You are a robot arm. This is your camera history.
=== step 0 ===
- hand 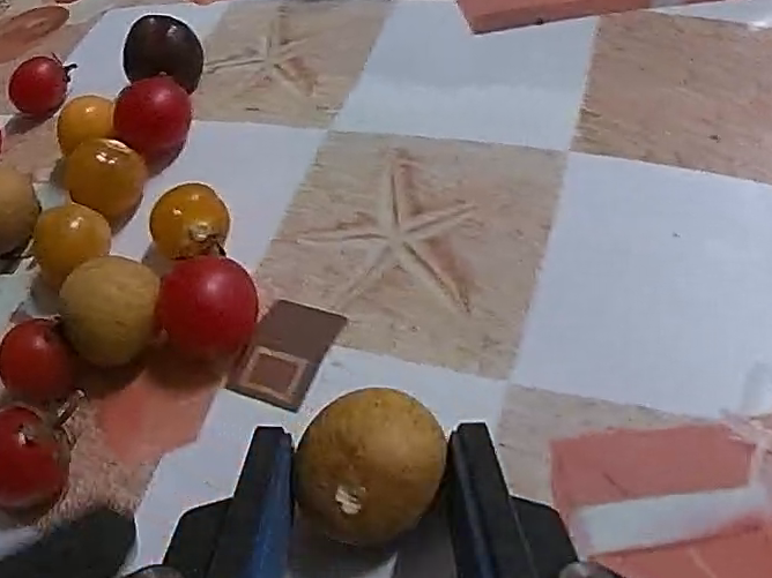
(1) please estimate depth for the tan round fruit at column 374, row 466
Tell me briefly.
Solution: Roughly 108 mm from the viewpoint.
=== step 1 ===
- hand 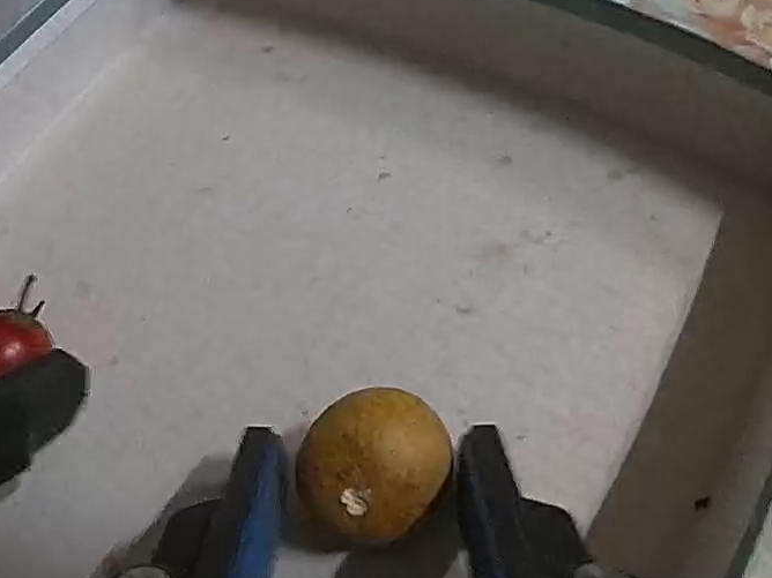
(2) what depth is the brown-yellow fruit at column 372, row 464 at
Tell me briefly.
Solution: Around 107 mm.
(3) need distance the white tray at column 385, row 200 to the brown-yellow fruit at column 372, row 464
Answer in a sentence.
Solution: That's roughly 74 mm.
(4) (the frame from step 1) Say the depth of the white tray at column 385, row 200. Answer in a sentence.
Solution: That's 165 mm.
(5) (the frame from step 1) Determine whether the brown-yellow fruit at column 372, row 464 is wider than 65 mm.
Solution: no
